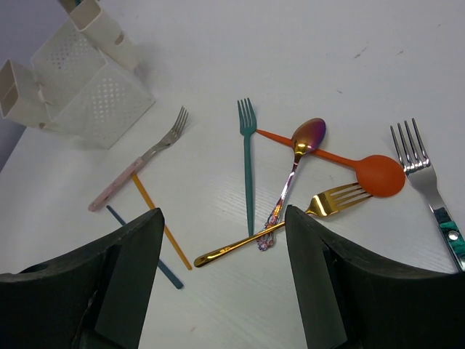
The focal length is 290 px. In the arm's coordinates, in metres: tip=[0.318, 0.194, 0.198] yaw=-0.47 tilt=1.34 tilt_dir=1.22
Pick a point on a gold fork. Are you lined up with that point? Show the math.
Gold fork: pixel (328, 203)
Spot straight below the gripper: (304, 261)
Gap right in the image ≈ 0.034 m
Gap up in the image ≈ 0.050 m
Image right, in the arm's axes = (cos(yaw), sin(yaw)) = (cos(-0.47), sin(-0.47)) = (0.892, -0.453)
Image up, in the arm's axes = (-sin(yaw), cos(yaw)) = (0.453, 0.892)
Move = gap right * image right + gap up * image up = 0.034 * (0.892, -0.453) + 0.050 * (0.453, 0.892) = (0.053, 0.029) m
New position = tip + move = (0.318, 0.194) + (0.053, 0.029) = (0.371, 0.223) m
Length of the move = sqrt(0.053^2 + 0.029^2) = 0.060 m
Lined up (within 0.02 m)? 0.060 >= 0.02, so no
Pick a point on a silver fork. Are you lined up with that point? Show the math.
Silver fork: pixel (173, 134)
Spot straight below the gripper: (304, 261)
Gap right in the image ≈ -0.169 m
Gap up in the image ≈ 0.191 m
Image right, in the arm's axes = (cos(yaw), sin(yaw)) = (cos(-0.47), sin(-0.47)) = (0.892, -0.453)
Image up, in the arm's axes = (-sin(yaw), cos(yaw)) = (0.453, 0.892)
Move = gap right * image right + gap up * image up = -0.169 * (0.892, -0.453) + 0.191 * (0.453, 0.892) = (-0.064, 0.247) m
New position = tip + move = (0.318, 0.194) + (-0.064, 0.247) = (0.254, 0.441) m
Length of the move = sqrt((-0.064)^2 + 0.247^2) = 0.255 m
Lined up (within 0.02 m)? 0.255 >= 0.02, so no
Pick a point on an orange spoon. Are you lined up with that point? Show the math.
Orange spoon: pixel (380, 174)
Spot straight below the gripper: (304, 261)
Gap right in the image ≈ 0.085 m
Gap up in the image ≈ 0.072 m
Image right, in the arm's axes = (cos(yaw), sin(yaw)) = (cos(-0.47), sin(-0.47)) = (0.892, -0.453)
Image up, in the arm's axes = (-sin(yaw), cos(yaw)) = (0.453, 0.892)
Move = gap right * image right + gap up * image up = 0.085 * (0.892, -0.453) + 0.072 * (0.453, 0.892) = (0.108, 0.026) m
New position = tip + move = (0.318, 0.194) + (0.108, 0.026) = (0.426, 0.220) m
Length of the move = sqrt(0.108^2 + 0.026^2) = 0.111 m
Lined up (within 0.02 m)? 0.111 >= 0.02, so no
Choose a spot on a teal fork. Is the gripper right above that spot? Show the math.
Teal fork: pixel (248, 121)
Spot straight below the gripper: (304, 261)
Gap right in the image ≈ -0.050 m
Gap up in the image ≈ 0.176 m
Image right, in the arm's axes = (cos(yaw), sin(yaw)) = (cos(-0.47), sin(-0.47)) = (0.892, -0.453)
Image up, in the arm's axes = (-sin(yaw), cos(yaw)) = (0.453, 0.892)
Move = gap right * image right + gap up * image up = -0.050 * (0.892, -0.453) + 0.176 * (0.453, 0.892) = (0.035, 0.180) m
New position = tip + move = (0.318, 0.194) + (0.035, 0.180) = (0.353, 0.374) m
Length of the move = sqrt(0.035^2 + 0.180^2) = 0.183 m
Lined up (within 0.02 m)? 0.183 >= 0.02, so no
